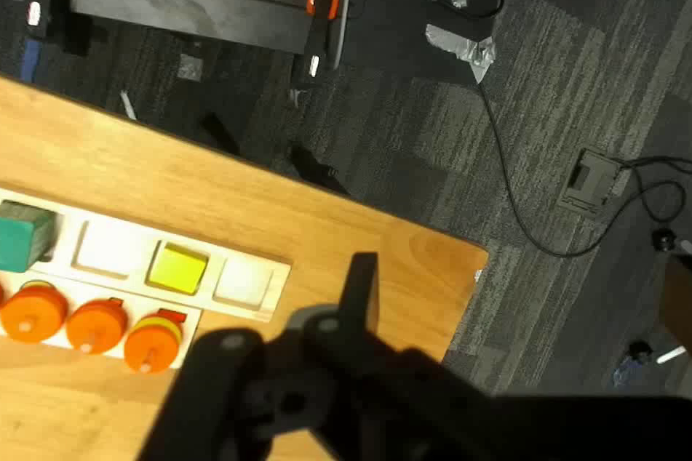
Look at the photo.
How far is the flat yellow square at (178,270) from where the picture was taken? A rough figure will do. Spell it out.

forty-one centimetres

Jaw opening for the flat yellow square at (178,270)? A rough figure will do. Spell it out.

four centimetres

